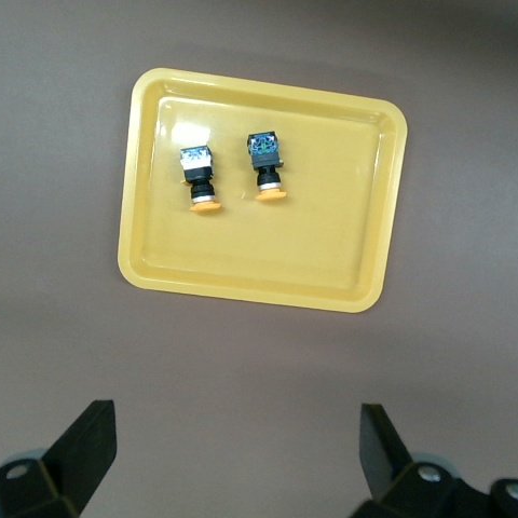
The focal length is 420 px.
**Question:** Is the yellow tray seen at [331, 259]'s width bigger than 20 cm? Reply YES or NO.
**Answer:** YES

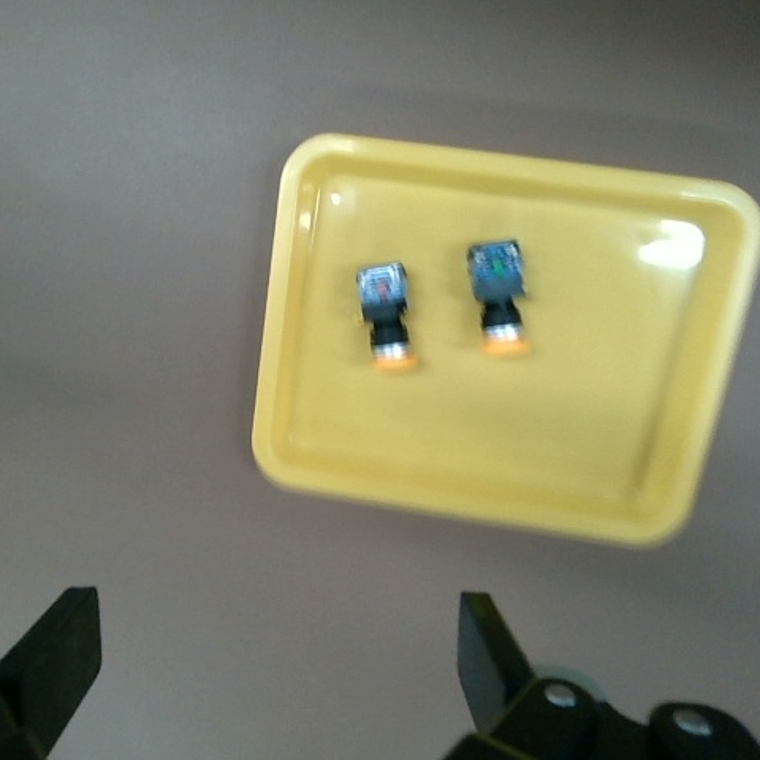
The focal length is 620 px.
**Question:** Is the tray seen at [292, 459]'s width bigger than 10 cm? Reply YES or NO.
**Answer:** YES

